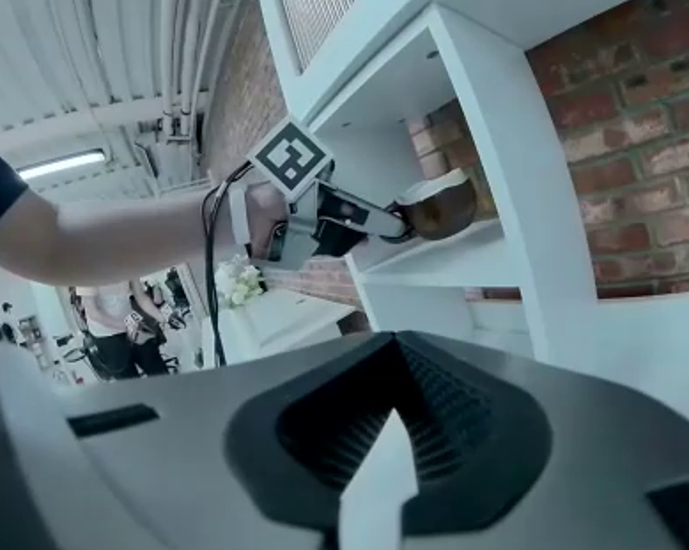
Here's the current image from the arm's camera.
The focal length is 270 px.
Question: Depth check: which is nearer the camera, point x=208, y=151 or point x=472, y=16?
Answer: point x=472, y=16

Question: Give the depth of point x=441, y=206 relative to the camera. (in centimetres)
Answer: 28.6

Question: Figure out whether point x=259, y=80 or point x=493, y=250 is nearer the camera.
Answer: point x=493, y=250

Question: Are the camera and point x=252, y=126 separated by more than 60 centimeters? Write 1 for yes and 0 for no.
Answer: 1

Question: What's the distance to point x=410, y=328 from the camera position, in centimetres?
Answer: 47.8

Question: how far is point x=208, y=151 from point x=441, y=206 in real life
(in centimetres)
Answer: 347.8

